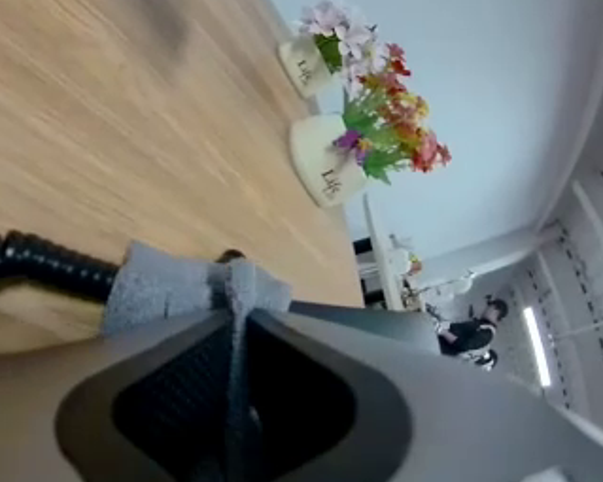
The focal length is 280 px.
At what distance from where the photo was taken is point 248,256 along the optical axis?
20.1 cm

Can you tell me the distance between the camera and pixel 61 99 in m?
0.08

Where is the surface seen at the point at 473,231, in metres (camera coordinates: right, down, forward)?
(1.976, -0.036, 3.197)

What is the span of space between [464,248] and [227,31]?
3.99 m

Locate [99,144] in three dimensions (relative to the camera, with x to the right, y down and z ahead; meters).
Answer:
(-0.088, -0.039, 0.100)

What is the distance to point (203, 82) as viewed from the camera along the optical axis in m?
0.19

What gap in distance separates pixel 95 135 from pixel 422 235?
330.0cm

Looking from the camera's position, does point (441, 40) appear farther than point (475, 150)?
No

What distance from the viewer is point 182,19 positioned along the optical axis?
7.21 inches

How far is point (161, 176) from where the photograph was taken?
0.14m

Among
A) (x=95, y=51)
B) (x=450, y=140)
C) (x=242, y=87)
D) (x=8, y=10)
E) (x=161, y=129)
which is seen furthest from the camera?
(x=450, y=140)

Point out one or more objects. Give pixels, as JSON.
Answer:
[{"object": "grey cloth", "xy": [197, 290]}]

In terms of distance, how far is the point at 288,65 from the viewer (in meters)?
0.47

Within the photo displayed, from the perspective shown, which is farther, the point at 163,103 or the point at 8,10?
the point at 163,103

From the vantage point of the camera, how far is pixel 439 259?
3.66m

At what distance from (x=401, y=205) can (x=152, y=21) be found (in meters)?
2.56

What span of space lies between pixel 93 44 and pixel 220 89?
0.433 ft

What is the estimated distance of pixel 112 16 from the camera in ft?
0.36
